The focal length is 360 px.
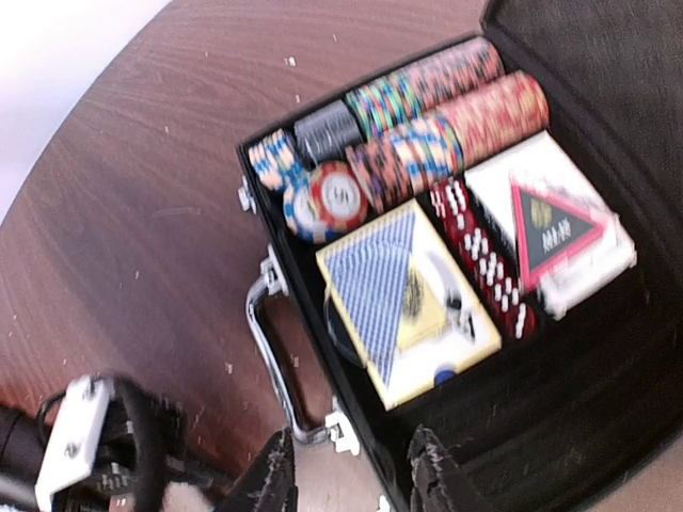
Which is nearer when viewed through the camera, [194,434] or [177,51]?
[194,434]

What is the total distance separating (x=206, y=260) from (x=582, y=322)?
0.249m

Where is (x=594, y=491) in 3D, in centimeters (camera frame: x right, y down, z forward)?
(12.5, 12.0, 12.5)

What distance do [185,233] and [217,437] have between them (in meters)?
0.157

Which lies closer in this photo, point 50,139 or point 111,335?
point 111,335

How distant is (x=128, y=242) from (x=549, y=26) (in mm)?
369

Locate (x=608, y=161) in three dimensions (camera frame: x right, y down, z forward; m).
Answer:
(0.156, -0.055, 0.172)

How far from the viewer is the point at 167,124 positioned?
1.064ft

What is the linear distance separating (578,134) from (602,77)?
40 mm

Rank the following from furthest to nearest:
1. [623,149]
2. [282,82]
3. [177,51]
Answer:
[177,51] → [282,82] → [623,149]

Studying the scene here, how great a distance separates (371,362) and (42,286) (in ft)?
1.232

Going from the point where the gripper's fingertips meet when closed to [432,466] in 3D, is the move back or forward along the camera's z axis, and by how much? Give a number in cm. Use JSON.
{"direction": "back", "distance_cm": 2.2}

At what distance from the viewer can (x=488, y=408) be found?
166 mm

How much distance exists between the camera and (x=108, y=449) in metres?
0.088

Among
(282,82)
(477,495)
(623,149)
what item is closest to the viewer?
(477,495)

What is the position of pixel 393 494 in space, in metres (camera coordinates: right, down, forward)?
(0.022, 0.114, 0.144)

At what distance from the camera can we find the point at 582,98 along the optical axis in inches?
6.92

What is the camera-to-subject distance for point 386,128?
21.2cm

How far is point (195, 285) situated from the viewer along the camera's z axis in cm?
25.0

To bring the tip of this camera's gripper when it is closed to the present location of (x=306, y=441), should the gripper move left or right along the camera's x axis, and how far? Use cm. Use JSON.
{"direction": "left", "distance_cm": 2.5}

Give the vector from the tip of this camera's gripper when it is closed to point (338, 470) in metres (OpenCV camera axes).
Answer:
(-0.006, 0.073, 0.094)

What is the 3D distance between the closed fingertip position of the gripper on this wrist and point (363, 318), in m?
0.093

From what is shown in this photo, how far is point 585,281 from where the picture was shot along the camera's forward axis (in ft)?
0.536

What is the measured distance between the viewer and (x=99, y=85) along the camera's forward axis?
0.413 meters

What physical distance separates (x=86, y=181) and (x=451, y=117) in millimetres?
385

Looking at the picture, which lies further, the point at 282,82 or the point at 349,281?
the point at 282,82

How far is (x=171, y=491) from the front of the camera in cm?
20.1
